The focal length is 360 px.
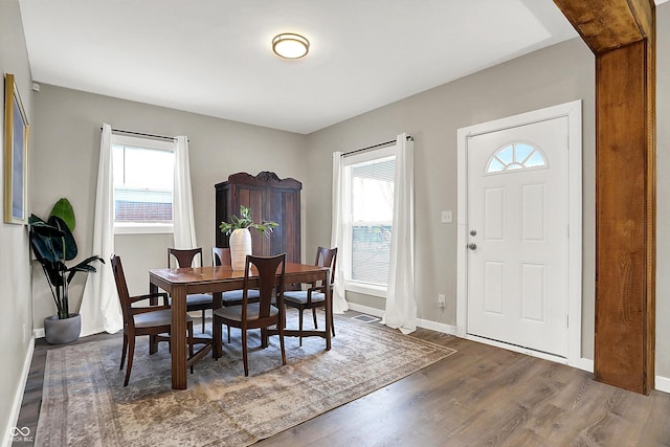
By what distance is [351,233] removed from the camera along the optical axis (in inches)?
201

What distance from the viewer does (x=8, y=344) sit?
2014 mm

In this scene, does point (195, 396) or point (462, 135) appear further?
point (462, 135)

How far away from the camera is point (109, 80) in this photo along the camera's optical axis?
3.65 m

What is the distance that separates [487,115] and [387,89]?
1.10 meters

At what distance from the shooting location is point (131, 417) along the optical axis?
211 centimetres

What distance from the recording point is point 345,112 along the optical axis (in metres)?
4.76

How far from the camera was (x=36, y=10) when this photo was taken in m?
2.51

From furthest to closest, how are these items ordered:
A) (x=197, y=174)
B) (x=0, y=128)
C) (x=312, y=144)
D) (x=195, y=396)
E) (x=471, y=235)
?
1. (x=312, y=144)
2. (x=197, y=174)
3. (x=471, y=235)
4. (x=195, y=396)
5. (x=0, y=128)

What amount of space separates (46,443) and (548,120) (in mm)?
3998

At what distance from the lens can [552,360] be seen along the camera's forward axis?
2.98 metres

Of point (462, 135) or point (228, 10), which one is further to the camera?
point (462, 135)

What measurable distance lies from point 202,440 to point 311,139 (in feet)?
15.0

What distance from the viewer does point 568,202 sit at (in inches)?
114

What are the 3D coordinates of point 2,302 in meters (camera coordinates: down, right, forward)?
(0.40, -1.70, 1.85)

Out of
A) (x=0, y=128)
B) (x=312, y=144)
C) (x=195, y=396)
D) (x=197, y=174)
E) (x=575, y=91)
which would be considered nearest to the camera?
(x=0, y=128)

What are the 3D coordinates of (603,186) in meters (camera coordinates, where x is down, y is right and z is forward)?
(-0.26, 1.89, 2.55)

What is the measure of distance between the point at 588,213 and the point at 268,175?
355 centimetres

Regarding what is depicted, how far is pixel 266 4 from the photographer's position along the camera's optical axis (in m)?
2.43

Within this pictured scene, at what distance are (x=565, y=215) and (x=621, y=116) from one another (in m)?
0.81

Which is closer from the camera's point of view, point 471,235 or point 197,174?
point 471,235

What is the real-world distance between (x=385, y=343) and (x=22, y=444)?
261 cm

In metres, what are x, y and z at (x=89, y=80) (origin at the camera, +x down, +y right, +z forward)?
(-1.45, -2.48, 3.65)
